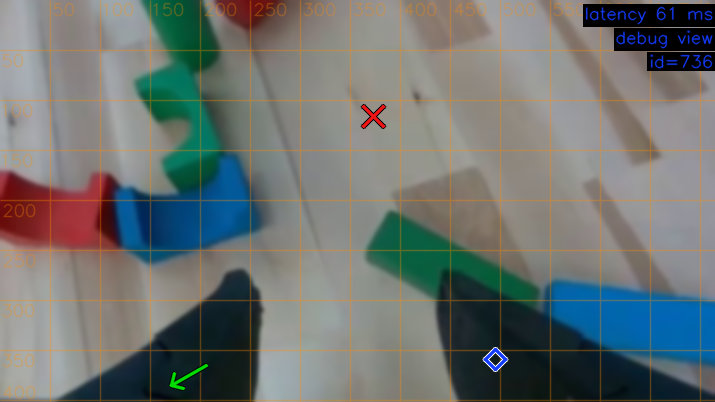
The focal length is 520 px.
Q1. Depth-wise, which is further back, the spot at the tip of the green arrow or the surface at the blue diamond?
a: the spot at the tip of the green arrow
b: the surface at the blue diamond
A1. b

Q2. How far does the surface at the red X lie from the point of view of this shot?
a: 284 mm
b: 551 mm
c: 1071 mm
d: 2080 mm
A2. a

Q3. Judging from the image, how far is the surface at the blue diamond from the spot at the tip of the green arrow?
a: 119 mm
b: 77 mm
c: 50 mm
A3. c

